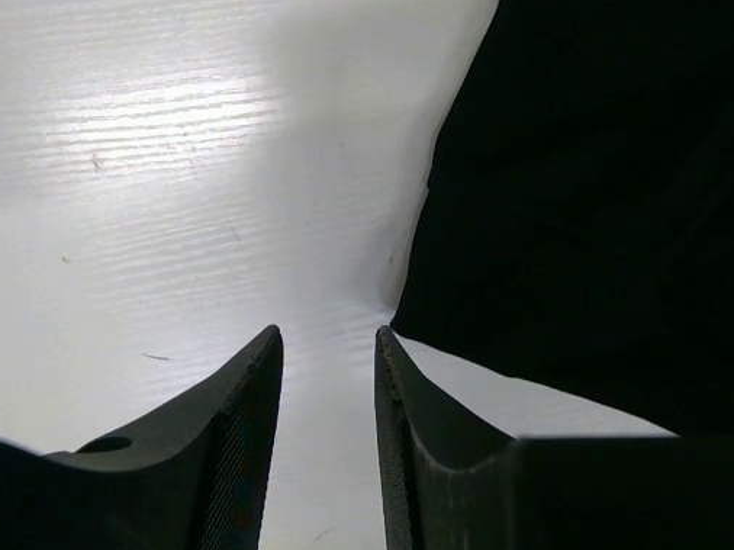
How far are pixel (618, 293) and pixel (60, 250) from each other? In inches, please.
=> ~9.8 inches.
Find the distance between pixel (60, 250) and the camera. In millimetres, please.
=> ~237 millimetres.
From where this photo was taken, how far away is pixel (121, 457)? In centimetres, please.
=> ~6.5 centimetres.
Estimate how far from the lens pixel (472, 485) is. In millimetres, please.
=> ~43 millimetres.
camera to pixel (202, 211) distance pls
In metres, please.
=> ~0.239 metres.
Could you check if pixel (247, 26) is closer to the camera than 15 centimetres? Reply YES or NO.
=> NO.
